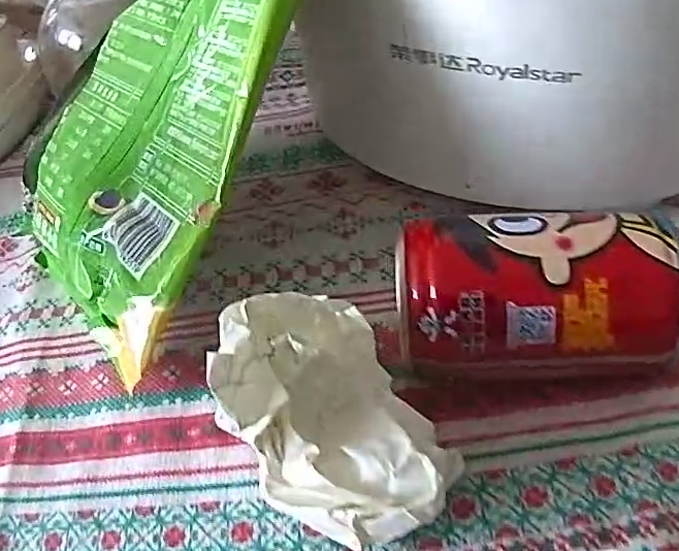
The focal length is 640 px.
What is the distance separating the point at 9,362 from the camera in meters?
0.235

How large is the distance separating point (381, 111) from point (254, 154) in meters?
0.092

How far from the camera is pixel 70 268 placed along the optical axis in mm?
241

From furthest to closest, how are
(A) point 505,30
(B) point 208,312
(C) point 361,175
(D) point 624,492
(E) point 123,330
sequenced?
(C) point 361,175
(B) point 208,312
(E) point 123,330
(A) point 505,30
(D) point 624,492

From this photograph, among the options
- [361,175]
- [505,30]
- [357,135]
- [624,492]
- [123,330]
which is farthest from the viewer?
[361,175]

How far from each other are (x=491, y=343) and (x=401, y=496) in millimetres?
54

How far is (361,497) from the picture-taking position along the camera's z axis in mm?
142

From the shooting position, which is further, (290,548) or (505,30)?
(505,30)

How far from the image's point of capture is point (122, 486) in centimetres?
18.9

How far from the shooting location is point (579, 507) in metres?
0.164

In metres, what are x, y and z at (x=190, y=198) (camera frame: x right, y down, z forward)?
(-0.049, -0.026, 0.207)

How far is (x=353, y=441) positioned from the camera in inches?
5.83

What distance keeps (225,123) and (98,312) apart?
8.7 centimetres

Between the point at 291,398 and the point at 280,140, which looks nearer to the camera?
the point at 291,398

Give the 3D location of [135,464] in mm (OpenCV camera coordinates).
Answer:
(-68, 60, 195)

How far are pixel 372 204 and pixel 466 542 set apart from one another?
15.2 centimetres

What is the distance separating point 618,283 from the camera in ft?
0.541

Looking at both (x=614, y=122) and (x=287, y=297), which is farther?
(x=614, y=122)

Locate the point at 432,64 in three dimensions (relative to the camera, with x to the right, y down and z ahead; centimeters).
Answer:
(3.1, -7.4, 21.0)

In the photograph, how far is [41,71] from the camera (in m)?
0.359

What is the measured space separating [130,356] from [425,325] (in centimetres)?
10.4

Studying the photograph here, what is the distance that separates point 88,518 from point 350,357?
106 mm

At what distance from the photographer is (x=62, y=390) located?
223mm
